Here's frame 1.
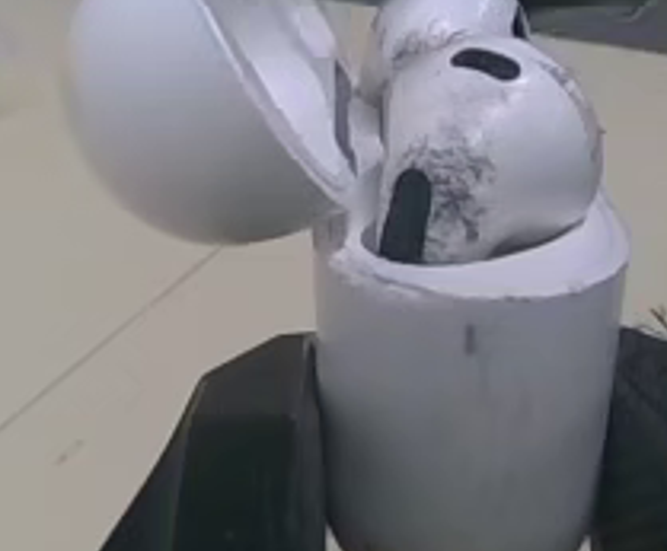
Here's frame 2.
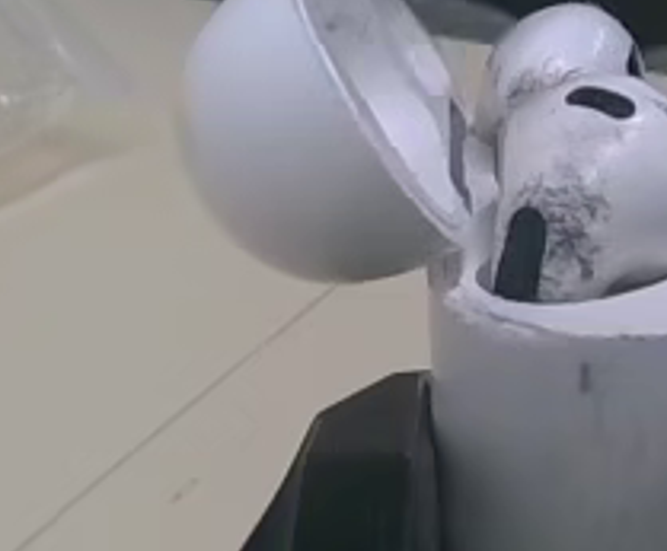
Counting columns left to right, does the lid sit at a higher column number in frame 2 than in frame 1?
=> Yes
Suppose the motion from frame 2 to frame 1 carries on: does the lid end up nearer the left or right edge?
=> Left
